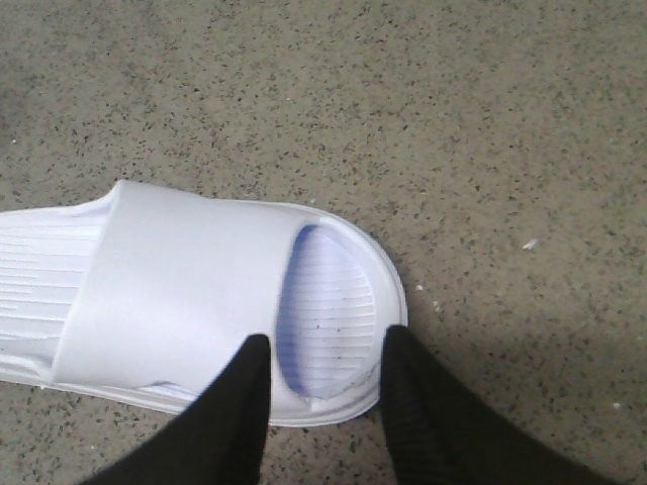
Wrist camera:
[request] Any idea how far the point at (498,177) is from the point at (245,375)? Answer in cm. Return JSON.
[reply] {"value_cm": 19.4}
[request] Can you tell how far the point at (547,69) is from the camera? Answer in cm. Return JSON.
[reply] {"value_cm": 27.4}
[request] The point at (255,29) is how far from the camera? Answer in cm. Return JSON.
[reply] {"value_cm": 32.9}
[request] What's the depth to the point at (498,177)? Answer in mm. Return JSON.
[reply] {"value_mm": 248}
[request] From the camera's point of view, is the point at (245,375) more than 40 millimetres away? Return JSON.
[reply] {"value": true}
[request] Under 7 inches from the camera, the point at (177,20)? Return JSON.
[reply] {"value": false}
